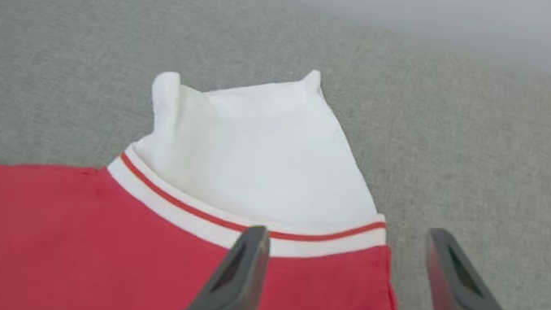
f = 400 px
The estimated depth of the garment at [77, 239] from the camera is 23 centimeters.
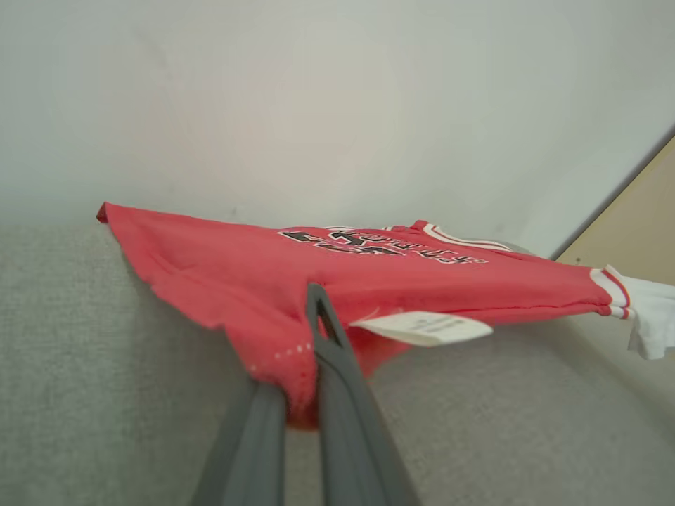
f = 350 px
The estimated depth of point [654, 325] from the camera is 27 centimeters.
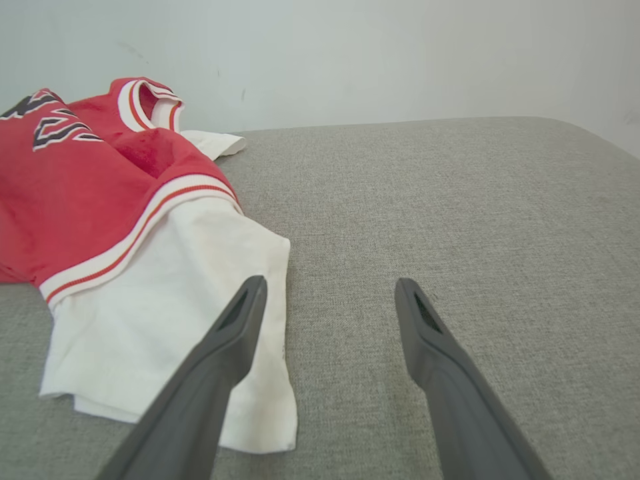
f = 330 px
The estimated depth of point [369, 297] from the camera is 17 centimeters.
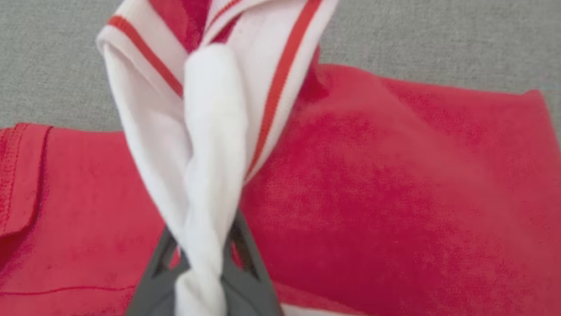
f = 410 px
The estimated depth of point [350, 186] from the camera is 16 centimeters.
